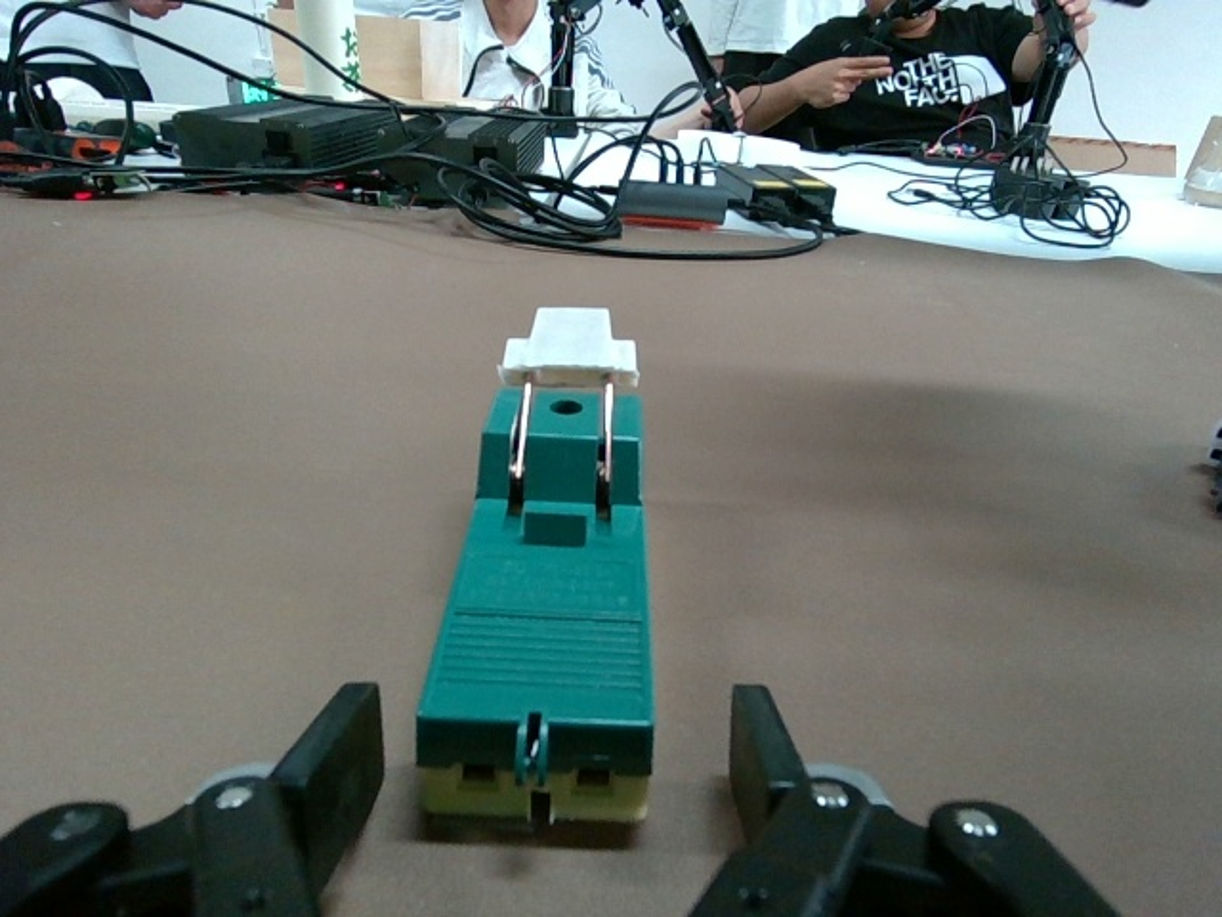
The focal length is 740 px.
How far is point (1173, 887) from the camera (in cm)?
14.2
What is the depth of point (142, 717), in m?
0.16
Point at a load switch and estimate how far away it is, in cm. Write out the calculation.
Position in the image: (543, 612)
Endpoints: (457, 568), (648, 568)
Size in pixels = 648 - 457 = 191 px
Actual size ≈ 4.3 cm
Depth = focal length · actual size / size in pixels = 740 · 4.3 / 191 = 16.7 cm
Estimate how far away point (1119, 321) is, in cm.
45.8
